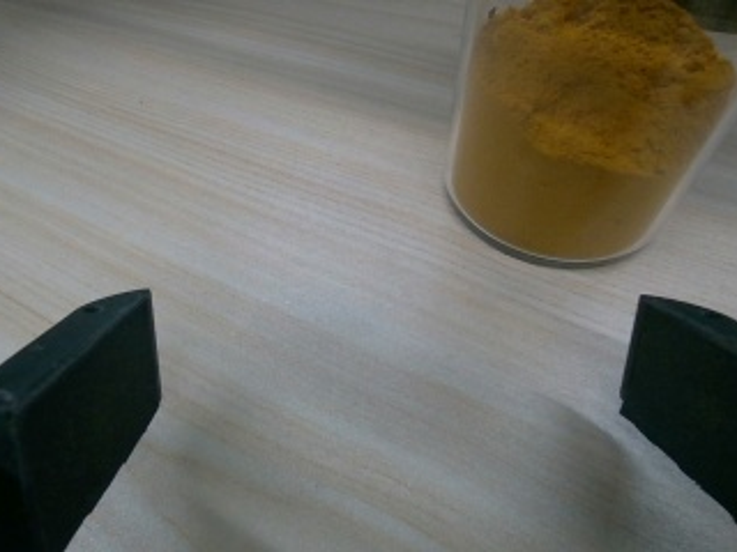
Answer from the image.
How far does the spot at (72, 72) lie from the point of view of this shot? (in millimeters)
251
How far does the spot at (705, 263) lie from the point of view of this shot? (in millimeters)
172
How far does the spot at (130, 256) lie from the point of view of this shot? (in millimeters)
172
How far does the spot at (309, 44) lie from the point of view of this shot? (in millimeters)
267
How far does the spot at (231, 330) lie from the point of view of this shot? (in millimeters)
154
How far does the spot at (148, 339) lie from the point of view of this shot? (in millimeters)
84
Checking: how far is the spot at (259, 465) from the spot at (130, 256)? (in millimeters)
91
